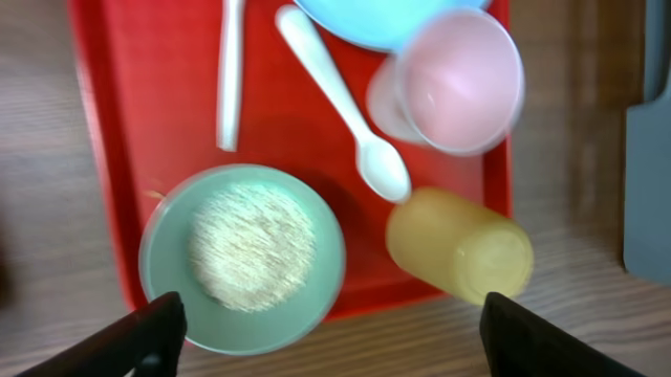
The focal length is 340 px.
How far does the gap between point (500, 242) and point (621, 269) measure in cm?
24.1

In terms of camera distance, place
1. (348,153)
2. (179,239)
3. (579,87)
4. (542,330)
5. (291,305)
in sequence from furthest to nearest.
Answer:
(579,87)
(348,153)
(291,305)
(179,239)
(542,330)

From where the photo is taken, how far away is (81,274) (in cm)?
23.4

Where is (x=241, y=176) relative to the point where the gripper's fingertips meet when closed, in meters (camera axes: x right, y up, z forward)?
(-0.060, 0.042, 0.123)

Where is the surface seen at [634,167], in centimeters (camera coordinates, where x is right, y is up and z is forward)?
(28.1, 2.2, 31.7)

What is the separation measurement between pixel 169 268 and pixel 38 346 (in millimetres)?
119

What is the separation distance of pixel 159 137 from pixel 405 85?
0.167m

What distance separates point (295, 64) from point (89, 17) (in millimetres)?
130

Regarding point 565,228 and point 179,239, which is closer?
point 179,239

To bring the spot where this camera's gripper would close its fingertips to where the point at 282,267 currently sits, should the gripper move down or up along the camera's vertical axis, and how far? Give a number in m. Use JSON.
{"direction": "down", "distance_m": 0.022}

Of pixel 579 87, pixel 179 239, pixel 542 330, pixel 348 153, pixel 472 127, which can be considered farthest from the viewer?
pixel 579 87

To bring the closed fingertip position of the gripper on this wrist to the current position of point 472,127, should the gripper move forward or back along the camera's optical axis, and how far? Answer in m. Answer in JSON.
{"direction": "forward", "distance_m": 0.096}

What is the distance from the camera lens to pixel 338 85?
245 mm

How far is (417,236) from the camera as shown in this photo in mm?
235

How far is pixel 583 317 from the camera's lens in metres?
0.337

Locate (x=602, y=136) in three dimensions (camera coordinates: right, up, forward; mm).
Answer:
(250, 50, 315)

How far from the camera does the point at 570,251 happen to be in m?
0.323

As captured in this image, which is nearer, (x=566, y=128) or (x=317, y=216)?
(x=317, y=216)

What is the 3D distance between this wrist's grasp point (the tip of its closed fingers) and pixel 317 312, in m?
0.135

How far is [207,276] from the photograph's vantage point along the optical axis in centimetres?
23.8

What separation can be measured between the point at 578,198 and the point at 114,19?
402 mm

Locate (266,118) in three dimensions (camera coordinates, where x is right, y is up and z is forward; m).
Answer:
(-0.050, 0.051, 0.245)

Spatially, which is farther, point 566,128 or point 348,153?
point 566,128

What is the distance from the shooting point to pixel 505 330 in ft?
0.269

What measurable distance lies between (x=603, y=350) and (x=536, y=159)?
22.1 cm

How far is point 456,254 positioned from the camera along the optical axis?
199 millimetres

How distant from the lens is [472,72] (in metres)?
0.187
